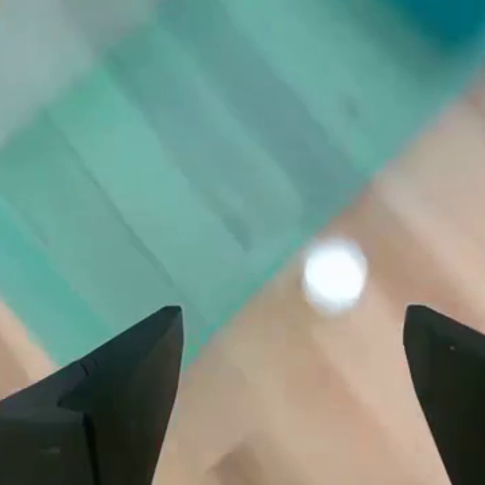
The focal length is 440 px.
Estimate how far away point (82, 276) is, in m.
0.255
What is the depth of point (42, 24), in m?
0.285
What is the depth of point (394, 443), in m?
0.242
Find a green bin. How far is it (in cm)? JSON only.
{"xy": [175, 148], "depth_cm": 27.2}
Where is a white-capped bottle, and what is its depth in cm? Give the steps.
Location: (332, 274)
Endpoints: (332, 315), (337, 236)
Span in pixels = √((337 - 332)² + (315 - 236)²) = 79 px
Physical span ≈ 4.7 cm
Depth = focal length × physical span / span in pixels = 440 × 4.7 / 79 = 26.2 cm
